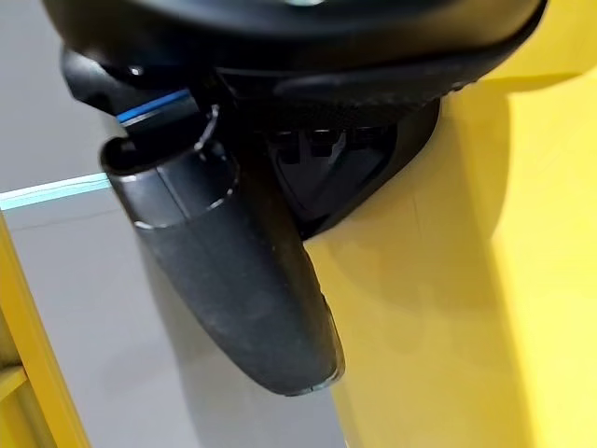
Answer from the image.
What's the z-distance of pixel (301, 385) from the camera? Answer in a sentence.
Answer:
The distance from the camera to pixel (301, 385) is 0.089m.
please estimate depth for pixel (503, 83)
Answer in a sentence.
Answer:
Pixel (503, 83) appears at a camera distance of 0.114m.
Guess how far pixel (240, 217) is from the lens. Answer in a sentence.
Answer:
In this image, the depth of pixel (240, 217) is roughly 0.058m.
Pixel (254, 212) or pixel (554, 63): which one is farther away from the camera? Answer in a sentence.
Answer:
As for pixel (254, 212) and pixel (554, 63), the farther away is pixel (554, 63).
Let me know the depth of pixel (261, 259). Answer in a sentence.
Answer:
Looking through the camera, pixel (261, 259) is about 0.064m away.
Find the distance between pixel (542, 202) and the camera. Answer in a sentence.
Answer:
The camera sees pixel (542, 202) at a depth of 0.117m.
